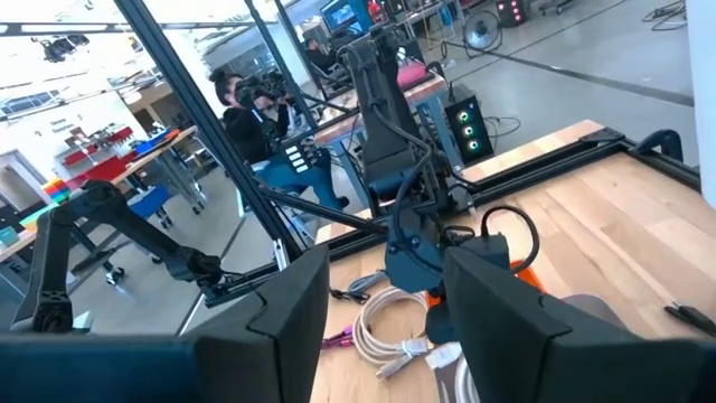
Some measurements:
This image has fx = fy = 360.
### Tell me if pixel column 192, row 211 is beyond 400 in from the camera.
No.

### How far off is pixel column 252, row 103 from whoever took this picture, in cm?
About 229.3 cm.

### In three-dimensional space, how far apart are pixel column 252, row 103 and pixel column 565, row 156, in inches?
About 76.8 in.

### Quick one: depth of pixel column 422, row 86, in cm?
About 197.2 cm.

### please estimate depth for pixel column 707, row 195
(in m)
About 0.317 m.

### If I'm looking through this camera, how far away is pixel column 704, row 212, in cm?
About 51.3 cm.

